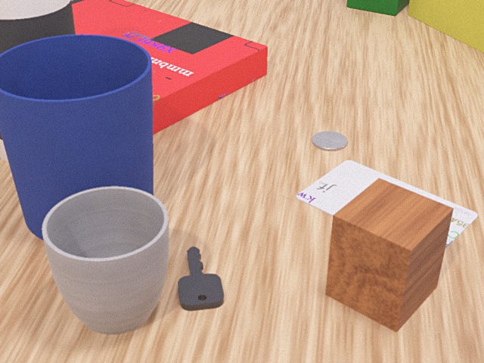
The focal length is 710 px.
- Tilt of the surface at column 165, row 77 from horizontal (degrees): 0°
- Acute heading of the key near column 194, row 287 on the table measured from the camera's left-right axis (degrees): 80°
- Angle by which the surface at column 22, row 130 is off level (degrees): 87°
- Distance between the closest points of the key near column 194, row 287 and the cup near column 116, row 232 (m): 0.01 m
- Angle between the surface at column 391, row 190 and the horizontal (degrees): 0°
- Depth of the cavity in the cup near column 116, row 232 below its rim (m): 0.04 m
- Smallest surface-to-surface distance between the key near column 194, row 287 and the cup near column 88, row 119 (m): 0.03 m
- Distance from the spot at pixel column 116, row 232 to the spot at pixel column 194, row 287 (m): 0.04 m
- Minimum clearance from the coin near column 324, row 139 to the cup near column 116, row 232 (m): 0.16 m
